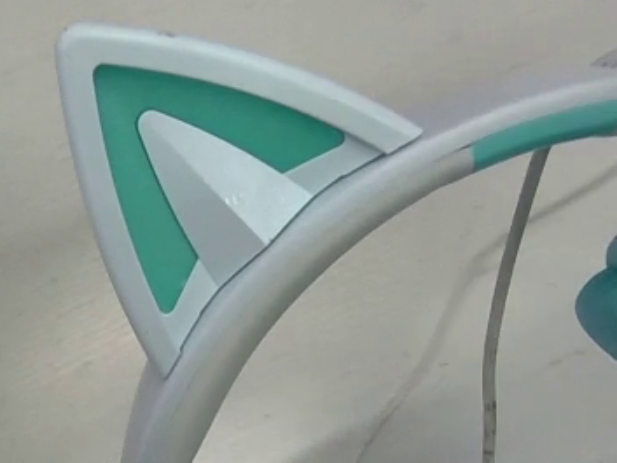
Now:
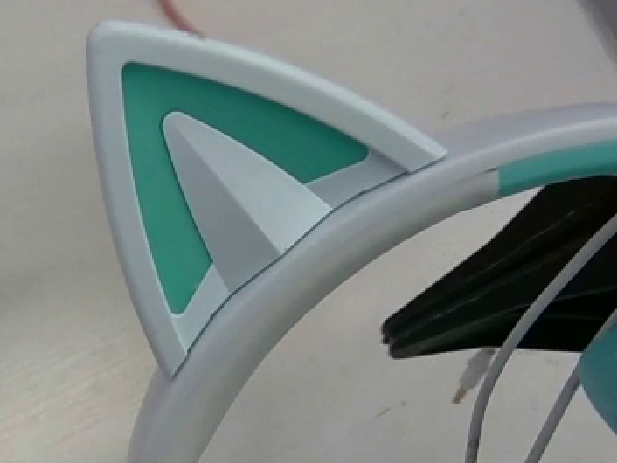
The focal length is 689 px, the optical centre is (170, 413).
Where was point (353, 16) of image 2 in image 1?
out of view
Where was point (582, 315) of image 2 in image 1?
moved
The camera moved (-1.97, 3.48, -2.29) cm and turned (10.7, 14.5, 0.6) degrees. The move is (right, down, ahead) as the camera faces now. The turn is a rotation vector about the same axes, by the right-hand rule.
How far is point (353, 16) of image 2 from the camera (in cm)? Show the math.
Same point in image 1: out of view, so can't triangulate
Depth ≈ 39.9 cm
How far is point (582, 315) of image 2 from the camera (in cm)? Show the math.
Same point in image 1: it moved, so can't triangulate
Depth ≈ 18.0 cm
